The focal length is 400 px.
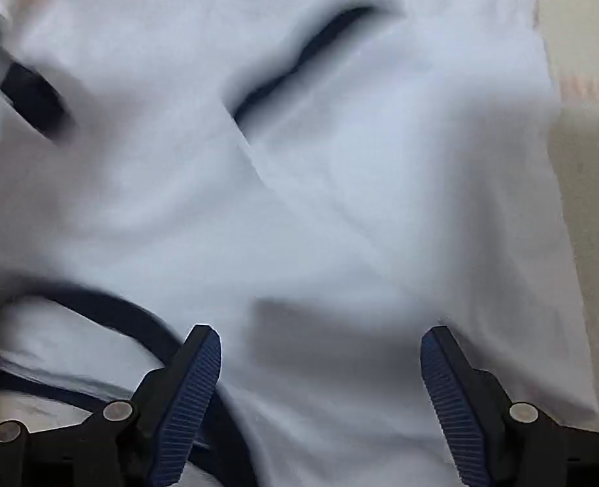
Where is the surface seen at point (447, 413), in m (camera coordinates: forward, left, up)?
(0.090, -0.037, -0.043)

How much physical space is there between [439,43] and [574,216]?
3.29 inches

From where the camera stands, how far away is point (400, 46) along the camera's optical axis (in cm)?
13.9

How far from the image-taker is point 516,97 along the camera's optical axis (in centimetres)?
12.3

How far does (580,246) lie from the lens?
0.343 feet

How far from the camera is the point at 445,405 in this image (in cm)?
9.2

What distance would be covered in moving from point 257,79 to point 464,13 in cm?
9.2

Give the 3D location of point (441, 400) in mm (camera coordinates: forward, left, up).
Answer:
(94, -37, -41)

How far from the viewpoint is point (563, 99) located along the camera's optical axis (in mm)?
119

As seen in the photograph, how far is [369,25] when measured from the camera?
145mm

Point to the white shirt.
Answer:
[319,130]

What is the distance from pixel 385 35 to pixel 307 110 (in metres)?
0.047

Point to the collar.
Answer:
(110, 307)

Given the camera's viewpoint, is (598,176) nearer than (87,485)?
No

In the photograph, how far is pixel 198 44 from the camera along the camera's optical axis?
6.49 inches

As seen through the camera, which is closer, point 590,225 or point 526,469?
point 526,469

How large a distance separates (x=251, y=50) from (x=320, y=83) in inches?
1.57

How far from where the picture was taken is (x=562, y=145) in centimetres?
11.4
